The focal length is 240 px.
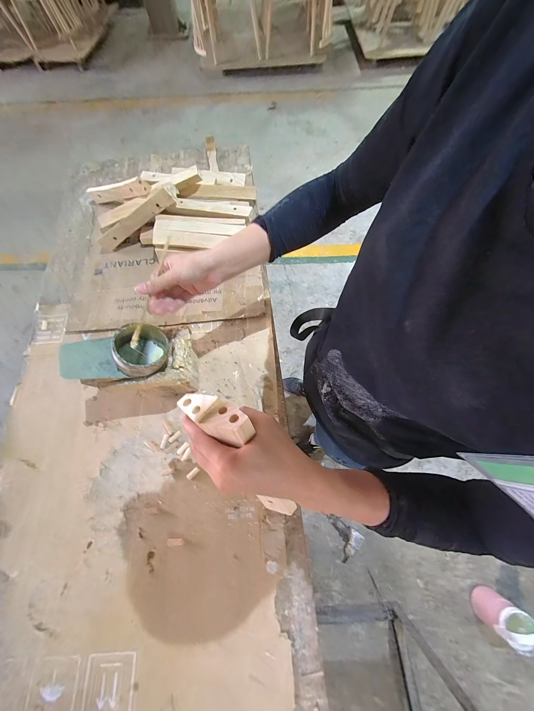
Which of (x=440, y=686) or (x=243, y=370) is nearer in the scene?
(x=243, y=370)

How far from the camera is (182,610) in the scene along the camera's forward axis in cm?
41.9

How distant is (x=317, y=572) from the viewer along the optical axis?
41.77 inches

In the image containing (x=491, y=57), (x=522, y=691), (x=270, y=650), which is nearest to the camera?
(x=491, y=57)

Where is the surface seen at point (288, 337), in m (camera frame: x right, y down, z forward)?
(0.130, -0.110, 1.415)

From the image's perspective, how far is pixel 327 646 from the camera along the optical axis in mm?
952

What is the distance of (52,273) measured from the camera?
2.250 ft

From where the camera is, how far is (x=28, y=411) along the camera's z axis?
551 mm

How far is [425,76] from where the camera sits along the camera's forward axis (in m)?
0.195

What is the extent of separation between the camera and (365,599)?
1.006 m

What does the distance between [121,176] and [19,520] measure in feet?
3.277

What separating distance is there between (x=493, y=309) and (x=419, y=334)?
0.046m

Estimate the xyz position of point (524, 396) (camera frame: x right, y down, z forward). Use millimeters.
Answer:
(156, 25, 142)

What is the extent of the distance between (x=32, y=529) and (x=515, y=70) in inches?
34.33

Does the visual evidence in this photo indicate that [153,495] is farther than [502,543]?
Yes

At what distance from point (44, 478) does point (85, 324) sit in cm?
35.8

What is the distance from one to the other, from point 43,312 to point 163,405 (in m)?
0.439

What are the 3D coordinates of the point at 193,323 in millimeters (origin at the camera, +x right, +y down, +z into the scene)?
(-191, -83, 609)

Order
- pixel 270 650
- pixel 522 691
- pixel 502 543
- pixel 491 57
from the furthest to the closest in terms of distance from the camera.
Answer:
1. pixel 522 691
2. pixel 270 650
3. pixel 502 543
4. pixel 491 57

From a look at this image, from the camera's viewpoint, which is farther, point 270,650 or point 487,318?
point 270,650

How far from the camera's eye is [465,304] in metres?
0.162

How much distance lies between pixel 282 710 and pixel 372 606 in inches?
35.36

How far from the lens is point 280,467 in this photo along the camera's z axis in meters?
0.227
